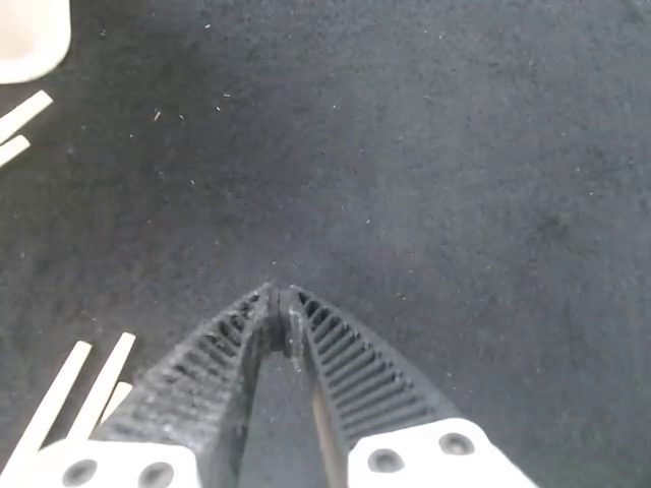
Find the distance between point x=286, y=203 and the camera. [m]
0.160 m
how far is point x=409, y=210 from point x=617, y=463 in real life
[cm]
10.4 cm
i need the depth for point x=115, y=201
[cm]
15.8 cm
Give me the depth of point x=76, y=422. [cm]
14.2 cm
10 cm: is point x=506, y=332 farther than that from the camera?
Yep
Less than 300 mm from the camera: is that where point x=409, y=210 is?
Yep
